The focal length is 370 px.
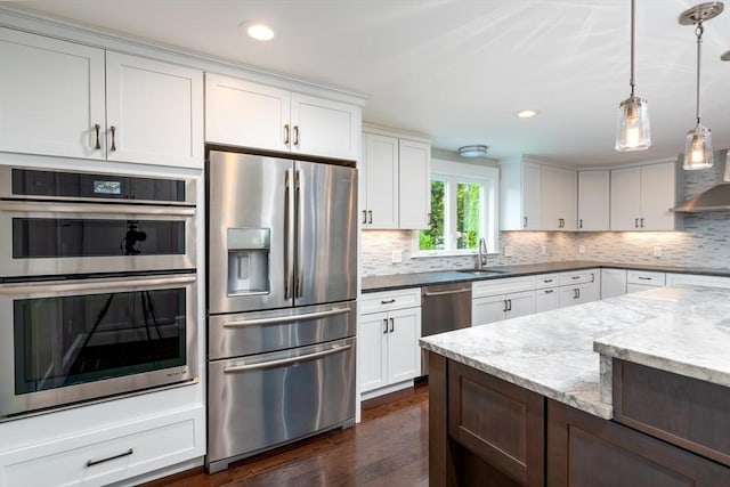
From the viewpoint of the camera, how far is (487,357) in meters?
1.33

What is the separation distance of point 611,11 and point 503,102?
111 centimetres

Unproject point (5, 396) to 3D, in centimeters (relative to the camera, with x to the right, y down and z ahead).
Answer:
(-158, 67, 161)

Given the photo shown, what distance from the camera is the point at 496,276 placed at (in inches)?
146

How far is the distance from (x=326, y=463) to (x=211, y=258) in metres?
1.38

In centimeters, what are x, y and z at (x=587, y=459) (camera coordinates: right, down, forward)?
(63, 61, 104)

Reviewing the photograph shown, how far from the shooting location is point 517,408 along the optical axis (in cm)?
120

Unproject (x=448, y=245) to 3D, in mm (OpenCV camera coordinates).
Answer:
(989, 27, 4344)

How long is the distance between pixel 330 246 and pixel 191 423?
127cm

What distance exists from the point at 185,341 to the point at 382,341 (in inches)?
58.8

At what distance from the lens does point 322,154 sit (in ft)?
8.05

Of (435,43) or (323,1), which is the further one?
(435,43)

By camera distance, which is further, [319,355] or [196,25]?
[319,355]

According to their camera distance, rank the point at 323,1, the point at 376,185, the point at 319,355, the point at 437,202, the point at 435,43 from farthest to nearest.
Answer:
the point at 437,202, the point at 376,185, the point at 319,355, the point at 435,43, the point at 323,1

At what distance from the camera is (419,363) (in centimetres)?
321

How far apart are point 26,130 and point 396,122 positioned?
8.12 feet

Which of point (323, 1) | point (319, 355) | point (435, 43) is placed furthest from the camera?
point (319, 355)

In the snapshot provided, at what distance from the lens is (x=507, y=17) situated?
5.42ft

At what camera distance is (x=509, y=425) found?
122cm

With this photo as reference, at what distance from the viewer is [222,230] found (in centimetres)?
208

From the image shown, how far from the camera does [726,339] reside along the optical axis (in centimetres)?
98

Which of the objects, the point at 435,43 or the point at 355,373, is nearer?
the point at 435,43

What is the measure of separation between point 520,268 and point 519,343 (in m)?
3.25
